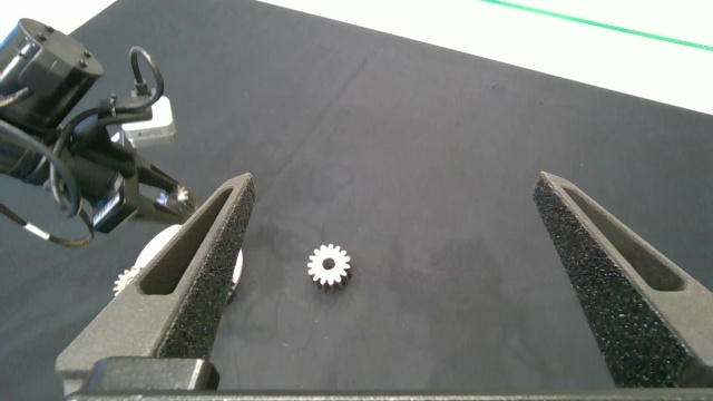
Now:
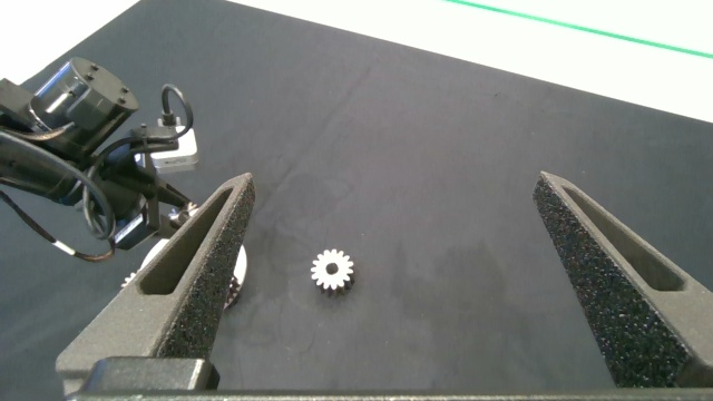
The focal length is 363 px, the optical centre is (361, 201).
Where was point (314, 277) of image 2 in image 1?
[311, 273]
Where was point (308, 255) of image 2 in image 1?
[304, 250]
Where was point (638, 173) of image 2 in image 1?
[637, 165]
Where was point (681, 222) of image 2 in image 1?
[679, 214]
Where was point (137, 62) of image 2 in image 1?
[128, 54]
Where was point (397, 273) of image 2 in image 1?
[394, 267]
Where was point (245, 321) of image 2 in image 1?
[241, 317]
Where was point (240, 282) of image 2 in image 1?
[236, 279]
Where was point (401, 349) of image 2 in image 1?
[399, 344]
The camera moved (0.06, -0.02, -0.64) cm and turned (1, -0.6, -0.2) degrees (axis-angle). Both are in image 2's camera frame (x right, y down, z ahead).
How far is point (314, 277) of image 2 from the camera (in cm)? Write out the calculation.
Match in image 1: (311, 273)
Lens distortion: small
With the camera's turn undone = (311, 273) rotated by (-1, 0.6, 0.2) degrees = (314, 279)
Parallax in y = 279 − 277 = 2 px, too small to triangulate
Depth ≈ 43.8 cm
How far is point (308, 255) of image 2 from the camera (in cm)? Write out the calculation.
Match in image 1: (304, 250)
Lens distortion: small
With the camera's turn undone = (304, 250) rotated by (-1, 0.6, 0.2) degrees = (308, 256)
Parallax in y = 256 − 255 = 1 px, too small to triangulate
Depth ≈ 47.9 cm
